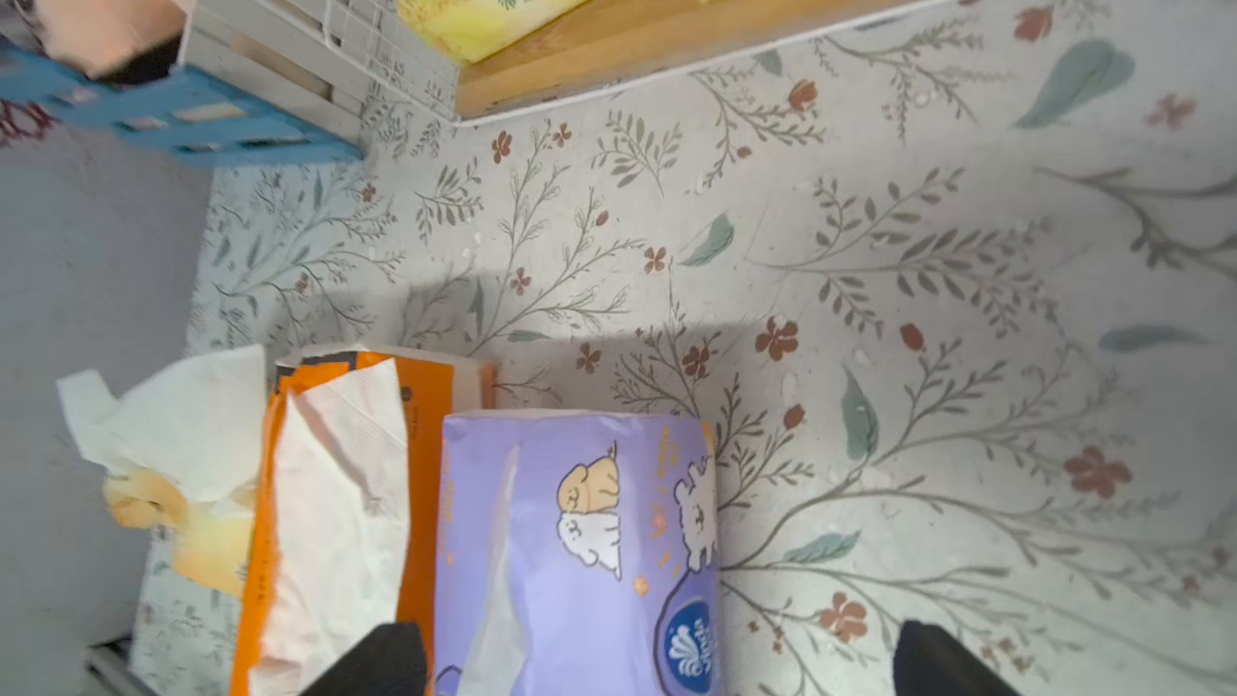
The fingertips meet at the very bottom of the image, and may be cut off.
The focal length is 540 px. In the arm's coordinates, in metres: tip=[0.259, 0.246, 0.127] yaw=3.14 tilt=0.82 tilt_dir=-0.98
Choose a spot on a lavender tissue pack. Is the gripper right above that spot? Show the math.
Lavender tissue pack: at (576, 564)
Spot straight below the gripper: (827, 562)
Offset right in the picture: about -0.064 m
Offset up in the picture: about 0.002 m
Picture right, in the arm's axes = (cos(yaw), sin(yaw)) = (cos(3.14), sin(3.14)) = (-1.000, 0.002)
Picture up, in the arm's axes = (-sin(yaw), cos(yaw)) = (-0.002, -1.000)
Move = offset right * picture right + offset up * picture up = -0.064 * (-1.000, 0.002) + 0.002 * (-0.002, -1.000) = (0.064, -0.002) m
Goal = tip + move = (0.259, 0.246) + (0.064, -0.002) = (0.323, 0.244) m
Distance to move = sqrt(0.064^2 + (-0.002)^2) = 0.064 m
Lined up (within 0.02 m)? 0.064 >= 0.02, so no
